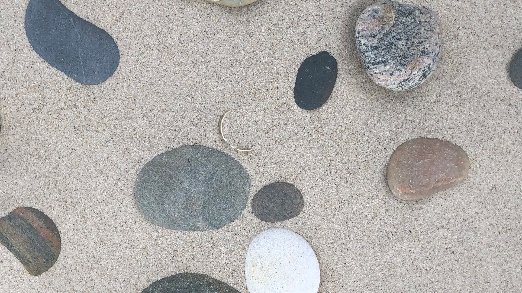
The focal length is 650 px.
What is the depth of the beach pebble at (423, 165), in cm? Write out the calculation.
Edge pixels: (386, 170), (469, 169)
Actual size ≈ 4.6 cm
Size in the image = √((469 − 386)² + (170 − 169)²) = 83 px
Distance = focal length × actual size ÷ size in the image = 650 × 4.6 ÷ 83 = 36.0 cm
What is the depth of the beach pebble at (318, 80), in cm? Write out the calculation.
Edge pixels: (325, 51), (306, 109)
Actual size ≈ 3.5 cm
Size in the image = √((325 − 306)² + (109 − 51)²) = 61 px
Distance = focal length × actual size ÷ size in the image = 650 × 3.5 ÷ 61 = 37.3 cm
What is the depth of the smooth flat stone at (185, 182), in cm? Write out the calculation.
Edge pixels: (134, 187), (249, 187)
Actual size ≈ 6.6 cm
Size in the image = 249 − 134 = 115 px
Distance = focal length × actual size ÷ size in the image = 650 × 6.6 ÷ 115 = 37.3 cm
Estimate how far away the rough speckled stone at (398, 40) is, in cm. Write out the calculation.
Edge pixels: (396, 2), (396, 90)
Actual size ≈ 4.8 cm
Size in the image = 90 − 2 = 88 px
Distance = focal length × actual size ÷ size in the image = 650 × 4.8 ÷ 88 = 35.5 cm
